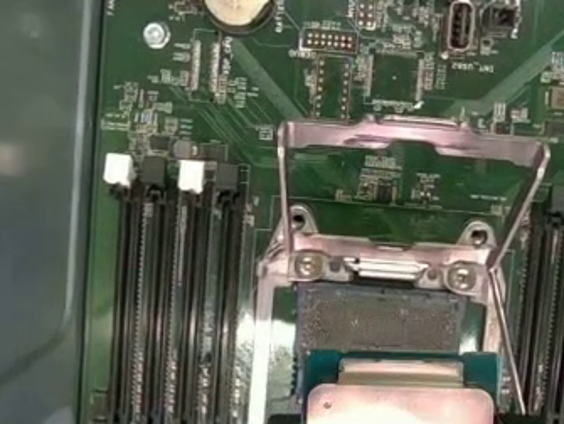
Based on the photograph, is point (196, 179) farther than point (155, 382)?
No

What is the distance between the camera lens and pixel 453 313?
19.4 cm

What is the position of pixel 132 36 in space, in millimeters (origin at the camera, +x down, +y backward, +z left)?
(-54, -206, 45)

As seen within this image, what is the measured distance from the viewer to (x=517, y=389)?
0.203m

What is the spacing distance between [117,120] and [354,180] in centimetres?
7.5

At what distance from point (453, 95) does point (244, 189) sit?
70 millimetres

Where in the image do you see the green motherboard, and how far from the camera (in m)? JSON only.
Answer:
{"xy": [379, 73], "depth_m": 0.201}

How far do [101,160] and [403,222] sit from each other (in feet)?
0.310

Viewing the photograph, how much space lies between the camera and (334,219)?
20.7 centimetres

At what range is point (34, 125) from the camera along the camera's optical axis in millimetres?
179

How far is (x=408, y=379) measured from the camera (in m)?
0.154

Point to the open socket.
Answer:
[386, 305]

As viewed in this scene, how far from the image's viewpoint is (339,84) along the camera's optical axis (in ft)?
0.664

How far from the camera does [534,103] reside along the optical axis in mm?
197

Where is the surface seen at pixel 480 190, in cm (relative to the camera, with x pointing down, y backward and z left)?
(-0.6, -20.2, -6.2)

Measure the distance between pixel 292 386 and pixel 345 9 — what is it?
0.117 meters

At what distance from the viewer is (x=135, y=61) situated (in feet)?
0.680
